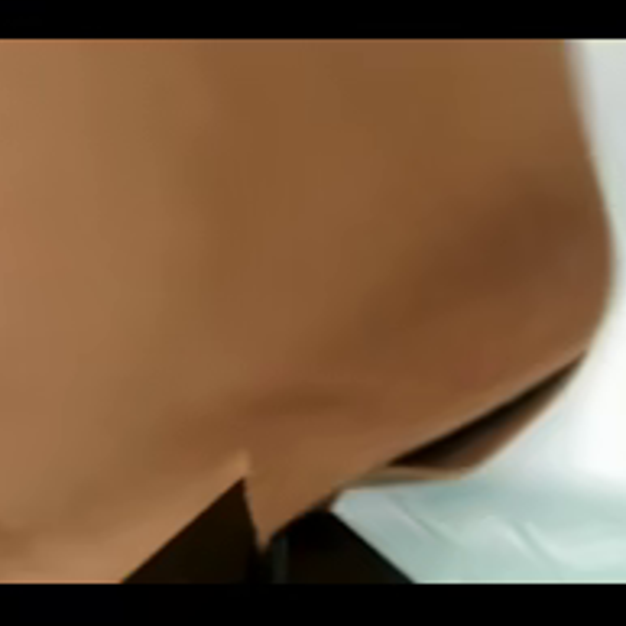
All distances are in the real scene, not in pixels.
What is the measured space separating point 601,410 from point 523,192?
0.064m

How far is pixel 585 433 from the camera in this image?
21.5 cm

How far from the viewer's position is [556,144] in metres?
0.197

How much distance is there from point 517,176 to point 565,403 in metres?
0.066

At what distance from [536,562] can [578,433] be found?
4.8 cm

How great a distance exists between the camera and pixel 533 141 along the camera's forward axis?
0.198 metres

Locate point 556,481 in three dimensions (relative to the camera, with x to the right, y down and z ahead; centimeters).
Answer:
(7.2, 5.0, 22.4)

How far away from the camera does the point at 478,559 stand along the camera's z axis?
0.246 m

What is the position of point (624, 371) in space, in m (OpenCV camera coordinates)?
(0.083, 0.016, 0.205)

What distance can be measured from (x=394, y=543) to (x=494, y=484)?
49 millimetres

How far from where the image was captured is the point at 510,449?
22.9cm

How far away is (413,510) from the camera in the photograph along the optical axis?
0.255m

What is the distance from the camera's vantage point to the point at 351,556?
140mm

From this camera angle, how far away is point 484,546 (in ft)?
0.799

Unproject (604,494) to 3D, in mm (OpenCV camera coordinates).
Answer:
(83, 52, 217)

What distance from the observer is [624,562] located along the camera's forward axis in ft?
0.722
